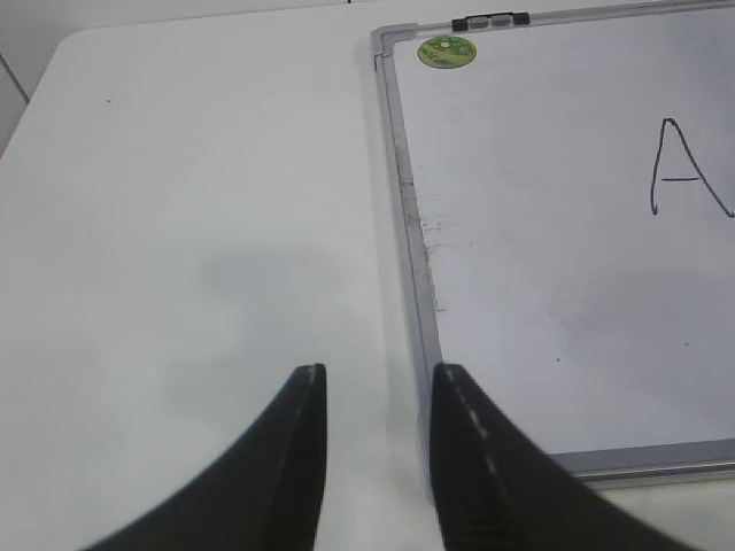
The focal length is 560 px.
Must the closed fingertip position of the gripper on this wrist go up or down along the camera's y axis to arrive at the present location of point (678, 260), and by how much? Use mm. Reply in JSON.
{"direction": "up", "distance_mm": 33}

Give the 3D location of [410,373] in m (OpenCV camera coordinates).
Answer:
(0.026, 0.071, 0.342)

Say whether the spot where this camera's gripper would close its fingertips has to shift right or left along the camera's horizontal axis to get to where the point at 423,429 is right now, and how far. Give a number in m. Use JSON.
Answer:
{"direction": "right", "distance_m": 0.029}

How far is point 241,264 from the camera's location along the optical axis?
15.96 inches

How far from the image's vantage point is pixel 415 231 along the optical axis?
1.346 feet

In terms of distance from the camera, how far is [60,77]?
57.4cm

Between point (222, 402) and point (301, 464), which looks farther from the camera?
point (222, 402)

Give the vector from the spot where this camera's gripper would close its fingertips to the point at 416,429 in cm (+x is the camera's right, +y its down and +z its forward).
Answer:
(2.5, 6.3, 20.0)

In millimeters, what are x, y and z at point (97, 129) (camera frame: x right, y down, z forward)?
(-246, -116, 517)

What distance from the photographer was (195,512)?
67mm

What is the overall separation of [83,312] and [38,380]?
5.1 cm

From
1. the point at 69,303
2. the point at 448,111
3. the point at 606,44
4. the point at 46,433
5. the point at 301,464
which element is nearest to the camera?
the point at 301,464

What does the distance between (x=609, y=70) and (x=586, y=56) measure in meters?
0.028

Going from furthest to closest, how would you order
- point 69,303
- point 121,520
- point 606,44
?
point 606,44 → point 69,303 → point 121,520

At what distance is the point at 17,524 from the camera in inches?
11.93

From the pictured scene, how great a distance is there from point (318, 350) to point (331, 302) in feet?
0.121

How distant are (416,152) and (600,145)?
0.145 m

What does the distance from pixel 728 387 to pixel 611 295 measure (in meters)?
0.080

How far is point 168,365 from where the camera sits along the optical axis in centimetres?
35.8

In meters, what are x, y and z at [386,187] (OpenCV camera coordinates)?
(0.015, -0.054, 0.444)

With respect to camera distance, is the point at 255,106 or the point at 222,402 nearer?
the point at 222,402

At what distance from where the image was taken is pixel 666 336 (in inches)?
13.47

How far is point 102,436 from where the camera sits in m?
0.331

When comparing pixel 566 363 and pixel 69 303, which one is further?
pixel 69 303

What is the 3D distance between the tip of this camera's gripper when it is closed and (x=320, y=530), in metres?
0.203

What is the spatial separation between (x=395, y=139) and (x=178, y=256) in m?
0.199

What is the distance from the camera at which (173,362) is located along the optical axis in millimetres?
359
